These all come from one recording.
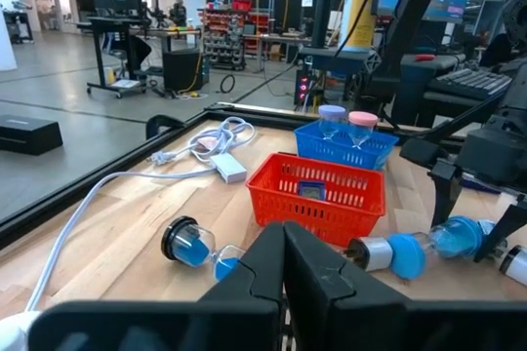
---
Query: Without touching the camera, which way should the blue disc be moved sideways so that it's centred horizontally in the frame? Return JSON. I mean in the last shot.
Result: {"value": "left"}
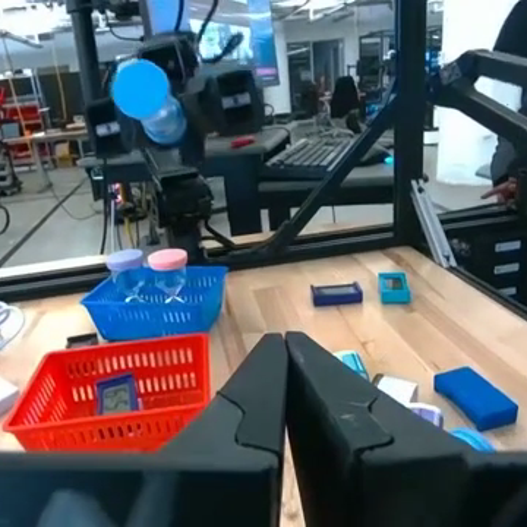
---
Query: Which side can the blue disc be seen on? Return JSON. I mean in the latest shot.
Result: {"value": "left"}
